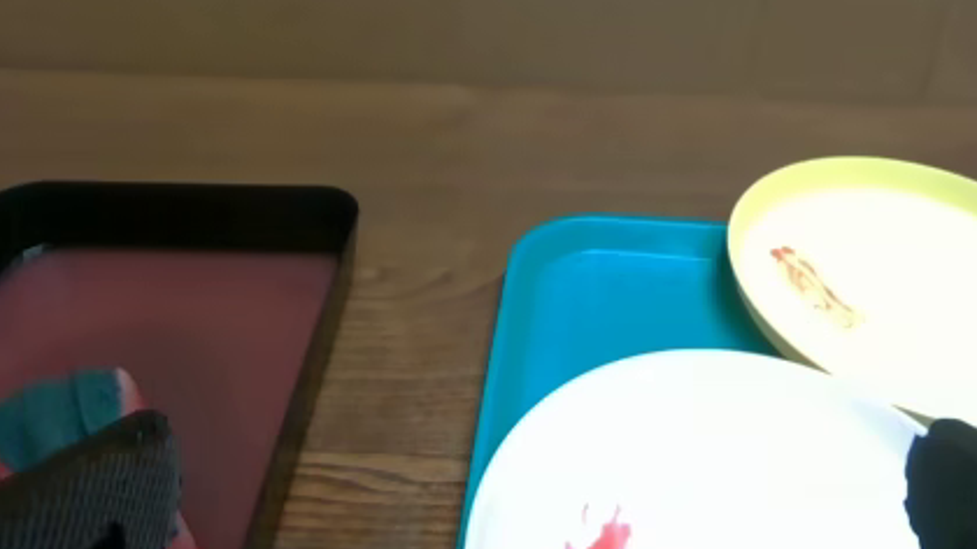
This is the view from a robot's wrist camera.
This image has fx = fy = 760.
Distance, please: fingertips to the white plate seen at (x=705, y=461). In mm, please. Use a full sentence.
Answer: Right now, the white plate seen at (x=705, y=461) is 216 millimeters from the gripper tips.
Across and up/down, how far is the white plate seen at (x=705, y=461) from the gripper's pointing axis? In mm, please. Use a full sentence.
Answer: To line the gripper up with the white plate seen at (x=705, y=461) in its own frame, it should move 62 millimeters to the right and 150 millimeters down.
